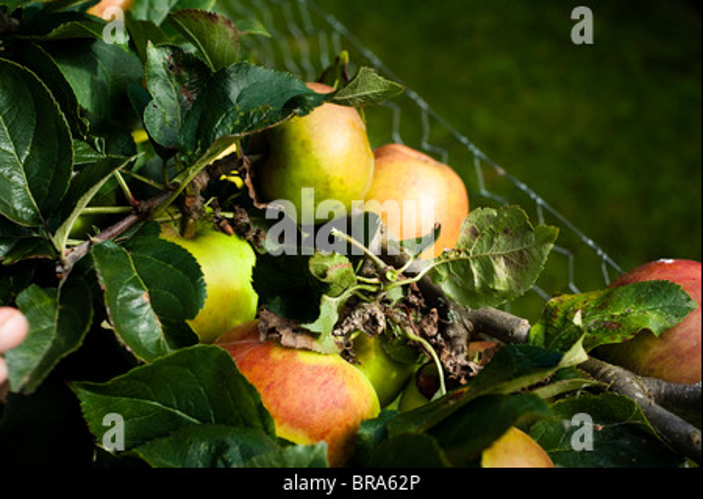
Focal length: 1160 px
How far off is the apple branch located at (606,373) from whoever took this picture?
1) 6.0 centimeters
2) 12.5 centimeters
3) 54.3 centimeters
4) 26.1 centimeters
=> 3) 54.3 centimeters
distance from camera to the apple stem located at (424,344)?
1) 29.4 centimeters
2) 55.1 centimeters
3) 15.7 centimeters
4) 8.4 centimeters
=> 2) 55.1 centimeters
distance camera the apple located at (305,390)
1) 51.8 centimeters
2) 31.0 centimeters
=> 1) 51.8 centimeters
